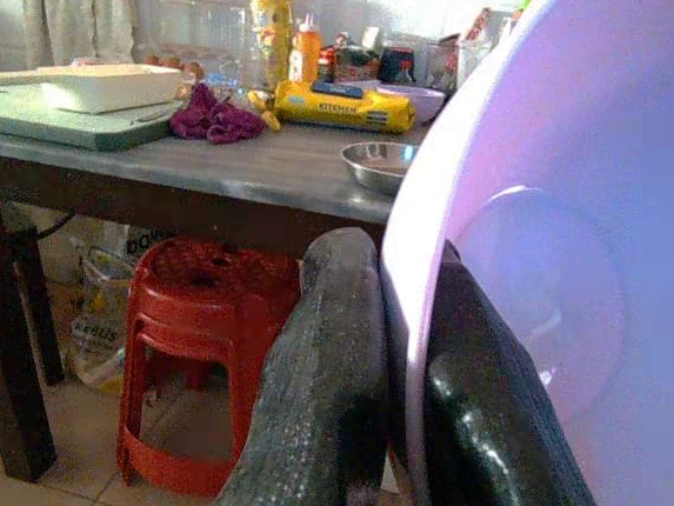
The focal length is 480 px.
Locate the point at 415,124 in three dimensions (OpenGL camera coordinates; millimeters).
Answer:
(151, 250, -906)

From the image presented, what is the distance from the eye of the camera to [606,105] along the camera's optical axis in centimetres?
11.6

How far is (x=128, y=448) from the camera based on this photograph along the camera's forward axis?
0.879 m

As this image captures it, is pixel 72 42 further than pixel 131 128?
Yes

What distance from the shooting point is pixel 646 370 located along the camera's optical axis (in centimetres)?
13.6

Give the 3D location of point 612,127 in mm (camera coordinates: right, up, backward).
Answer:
(71, 32, -120)

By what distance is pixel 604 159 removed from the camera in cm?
12.3

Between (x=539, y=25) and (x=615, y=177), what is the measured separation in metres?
0.078

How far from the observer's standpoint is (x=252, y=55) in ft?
3.453

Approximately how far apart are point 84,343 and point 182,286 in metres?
0.470

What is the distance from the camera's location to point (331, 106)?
785 mm

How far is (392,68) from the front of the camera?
98.9 centimetres

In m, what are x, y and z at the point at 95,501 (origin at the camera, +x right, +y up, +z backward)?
(-0.454, -0.467, -0.904)

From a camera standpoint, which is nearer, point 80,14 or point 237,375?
point 237,375

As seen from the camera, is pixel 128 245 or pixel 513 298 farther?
pixel 128 245

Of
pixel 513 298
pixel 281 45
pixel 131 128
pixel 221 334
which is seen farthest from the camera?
pixel 281 45

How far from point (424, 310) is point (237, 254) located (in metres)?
0.852

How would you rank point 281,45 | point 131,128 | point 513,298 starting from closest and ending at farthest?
point 513,298 → point 131,128 → point 281,45

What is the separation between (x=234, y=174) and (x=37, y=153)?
0.242m

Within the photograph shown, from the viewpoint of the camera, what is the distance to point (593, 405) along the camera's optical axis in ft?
0.441

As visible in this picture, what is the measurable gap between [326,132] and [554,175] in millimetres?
684

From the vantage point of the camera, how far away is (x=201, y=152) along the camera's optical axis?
59.4cm

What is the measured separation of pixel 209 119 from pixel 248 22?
484mm
